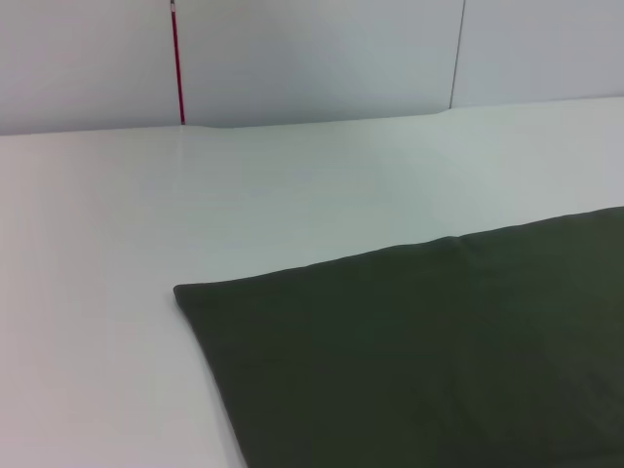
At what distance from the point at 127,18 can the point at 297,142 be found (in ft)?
0.826

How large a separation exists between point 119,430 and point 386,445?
5.67 inches

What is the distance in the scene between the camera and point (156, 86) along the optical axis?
0.767 metres

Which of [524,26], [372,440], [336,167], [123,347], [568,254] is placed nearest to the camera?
[372,440]

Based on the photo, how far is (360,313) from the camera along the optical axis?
1.379 ft

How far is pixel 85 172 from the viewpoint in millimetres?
647

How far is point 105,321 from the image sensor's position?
41.0 cm

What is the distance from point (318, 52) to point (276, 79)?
0.218ft

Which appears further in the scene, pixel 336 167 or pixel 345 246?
pixel 336 167

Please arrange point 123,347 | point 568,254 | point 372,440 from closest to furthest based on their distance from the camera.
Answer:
point 372,440, point 123,347, point 568,254

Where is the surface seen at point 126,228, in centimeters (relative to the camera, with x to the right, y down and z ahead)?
(-16.0, -0.8, 53.1)

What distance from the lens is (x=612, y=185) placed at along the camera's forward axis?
24.97 inches

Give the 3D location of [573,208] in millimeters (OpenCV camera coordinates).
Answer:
(261, -28, 583)

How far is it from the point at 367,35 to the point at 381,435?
2.006 feet

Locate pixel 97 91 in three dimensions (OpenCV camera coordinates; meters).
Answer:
(-0.261, -0.184, 0.755)

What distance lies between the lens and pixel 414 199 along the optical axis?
59.6 cm

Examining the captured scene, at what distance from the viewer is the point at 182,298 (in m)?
0.433

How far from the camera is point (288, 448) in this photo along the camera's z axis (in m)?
0.314

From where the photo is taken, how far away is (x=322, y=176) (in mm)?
645

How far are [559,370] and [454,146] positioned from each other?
0.416 metres

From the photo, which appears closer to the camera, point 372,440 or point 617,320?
point 372,440

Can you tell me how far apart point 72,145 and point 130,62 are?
0.127 m

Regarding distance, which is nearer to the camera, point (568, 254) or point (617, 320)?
point (617, 320)
